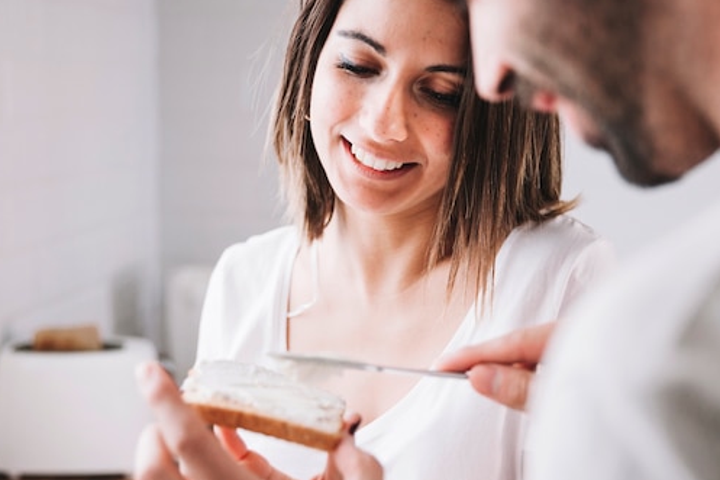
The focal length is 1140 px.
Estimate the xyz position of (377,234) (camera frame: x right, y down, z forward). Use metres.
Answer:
(0.02, -0.01, 1.48)

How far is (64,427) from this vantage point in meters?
2.02

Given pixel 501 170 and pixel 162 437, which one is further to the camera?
pixel 501 170

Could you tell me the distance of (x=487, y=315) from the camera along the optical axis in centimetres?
137

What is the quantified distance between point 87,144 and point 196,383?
4.89 ft

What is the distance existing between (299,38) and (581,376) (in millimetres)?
1039

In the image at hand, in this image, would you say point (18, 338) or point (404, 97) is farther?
point (18, 338)

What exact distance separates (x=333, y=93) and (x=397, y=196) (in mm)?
140

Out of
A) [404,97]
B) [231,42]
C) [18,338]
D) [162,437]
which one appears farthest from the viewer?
[231,42]

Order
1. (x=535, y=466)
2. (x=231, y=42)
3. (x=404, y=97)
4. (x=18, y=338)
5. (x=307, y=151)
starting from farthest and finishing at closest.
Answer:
(x=231, y=42) → (x=18, y=338) → (x=307, y=151) → (x=404, y=97) → (x=535, y=466)

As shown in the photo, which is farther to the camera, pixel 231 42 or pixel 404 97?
pixel 231 42

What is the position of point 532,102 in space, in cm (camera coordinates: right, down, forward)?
(11, -9, 71)

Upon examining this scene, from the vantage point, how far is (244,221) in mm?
2747

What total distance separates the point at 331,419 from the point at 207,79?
186cm

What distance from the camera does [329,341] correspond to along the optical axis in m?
1.46

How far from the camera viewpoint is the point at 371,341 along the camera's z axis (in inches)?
57.2

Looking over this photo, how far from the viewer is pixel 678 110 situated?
23.4 inches

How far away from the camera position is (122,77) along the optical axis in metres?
2.60

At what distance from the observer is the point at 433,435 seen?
1303 mm

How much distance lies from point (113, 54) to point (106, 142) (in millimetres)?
201

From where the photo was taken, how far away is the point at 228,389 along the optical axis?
102 centimetres

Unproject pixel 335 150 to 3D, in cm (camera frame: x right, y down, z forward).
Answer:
(-3, -11, 134)

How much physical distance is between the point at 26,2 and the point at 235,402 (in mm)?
1381
